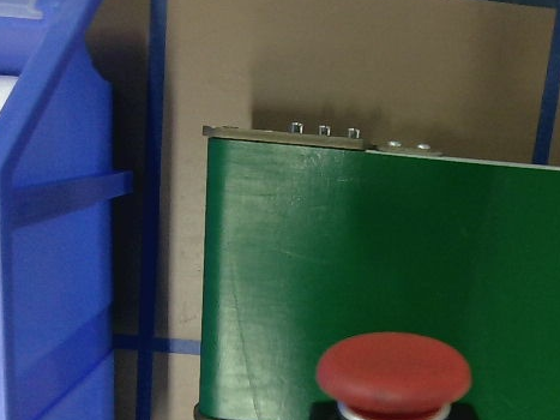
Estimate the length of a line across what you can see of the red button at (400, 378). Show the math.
Physical span ≈ 4.1 cm
Endpoints: (317, 378), (470, 378)
Span in the image = 470 − 317 = 153 px
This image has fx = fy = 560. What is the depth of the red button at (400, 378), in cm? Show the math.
Depth = focal length × physical span ÷ span in the image = 560 × 4.1 ÷ 153 = 15.0 cm
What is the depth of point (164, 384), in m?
0.374
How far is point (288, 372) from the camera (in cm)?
30.0
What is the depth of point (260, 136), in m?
0.273
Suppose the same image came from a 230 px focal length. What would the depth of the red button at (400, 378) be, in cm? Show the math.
Depth = focal length × physical span ÷ span in the image = 230 × 4.1 ÷ 153 = 6.2 cm
